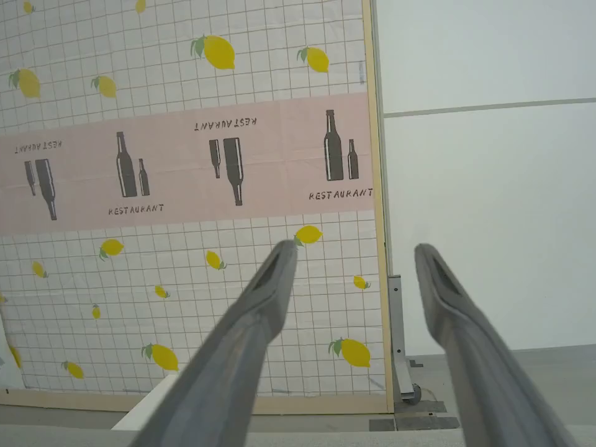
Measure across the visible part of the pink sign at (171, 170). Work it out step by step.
Physical size ≈ 30.6 cm
Edge pixels: (167, 113), (175, 222)
Size in pixels = √((175 - 167)² + (222 - 113)²) = 109 px
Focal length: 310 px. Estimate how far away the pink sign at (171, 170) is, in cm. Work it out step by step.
Distance from the camera = focal length · physical size / size in pixels = 310 · 30.6 / 109 = 87.0 cm
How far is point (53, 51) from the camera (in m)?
0.832
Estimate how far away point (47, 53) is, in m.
0.833
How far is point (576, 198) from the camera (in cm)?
95.5
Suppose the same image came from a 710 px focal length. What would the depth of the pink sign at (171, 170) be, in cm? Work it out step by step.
Distance from the camera = focal length · physical size / size in pixels = 710 · 30.6 / 109 = 199.3 cm
